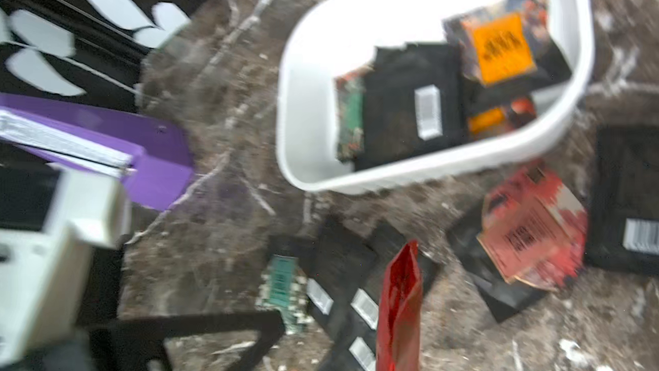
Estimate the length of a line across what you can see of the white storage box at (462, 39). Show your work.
Real size: about 24.8 cm
Edge pixels: (278, 77), (591, 14)
Size in pixels = sqrt((591 - 278)^2 + (77 - 14)^2) = 319 px
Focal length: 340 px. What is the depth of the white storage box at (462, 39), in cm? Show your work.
Distance = focal length * real size / size in pixels = 340 * 24.8 / 319 = 26.4 cm
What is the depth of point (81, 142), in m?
0.42
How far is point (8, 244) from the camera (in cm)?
13.6
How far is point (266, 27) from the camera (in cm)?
46.6
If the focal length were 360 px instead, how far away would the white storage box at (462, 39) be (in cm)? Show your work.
Distance = focal length * real size / size in pixels = 360 * 24.8 / 319 = 28.0 cm
